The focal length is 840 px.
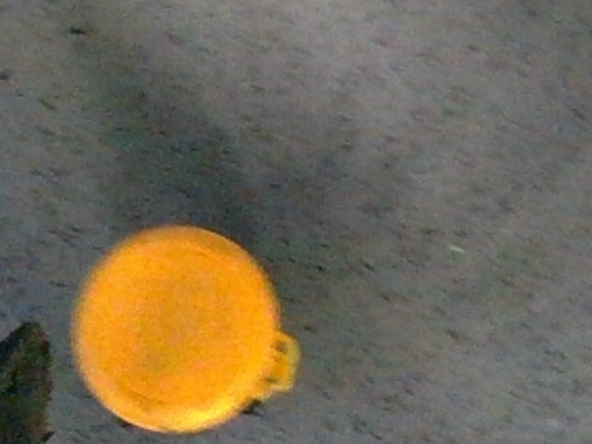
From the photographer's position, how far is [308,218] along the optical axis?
0.236 meters

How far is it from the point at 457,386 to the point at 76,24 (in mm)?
152

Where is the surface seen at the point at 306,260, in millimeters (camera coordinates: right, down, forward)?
(3, 11, 233)

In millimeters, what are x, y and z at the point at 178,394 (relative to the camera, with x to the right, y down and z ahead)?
(-21, 31, 152)

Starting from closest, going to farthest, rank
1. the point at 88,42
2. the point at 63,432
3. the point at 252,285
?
1. the point at 252,285
2. the point at 63,432
3. the point at 88,42

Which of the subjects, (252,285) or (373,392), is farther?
(373,392)

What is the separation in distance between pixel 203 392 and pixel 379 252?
94 millimetres

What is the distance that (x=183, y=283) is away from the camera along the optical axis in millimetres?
157

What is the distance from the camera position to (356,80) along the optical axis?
247mm

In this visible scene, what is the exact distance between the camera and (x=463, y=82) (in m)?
0.248

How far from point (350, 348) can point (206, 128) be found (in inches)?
2.94

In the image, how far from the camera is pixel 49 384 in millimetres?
101

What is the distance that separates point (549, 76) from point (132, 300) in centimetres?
15.4

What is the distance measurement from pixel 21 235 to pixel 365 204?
0.096 metres

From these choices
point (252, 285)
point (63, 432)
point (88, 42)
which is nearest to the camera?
point (252, 285)

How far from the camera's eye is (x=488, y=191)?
0.240 meters

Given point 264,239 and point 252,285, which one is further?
point 264,239

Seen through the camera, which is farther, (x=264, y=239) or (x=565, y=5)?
(x=565, y=5)

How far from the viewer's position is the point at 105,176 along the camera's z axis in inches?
9.33

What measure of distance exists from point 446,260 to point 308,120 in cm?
5.7

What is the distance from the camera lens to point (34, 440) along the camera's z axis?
95 millimetres

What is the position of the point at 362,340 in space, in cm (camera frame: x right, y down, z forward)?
(1.8, 3.2, 22.9)

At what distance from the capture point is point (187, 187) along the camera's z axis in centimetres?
23.7
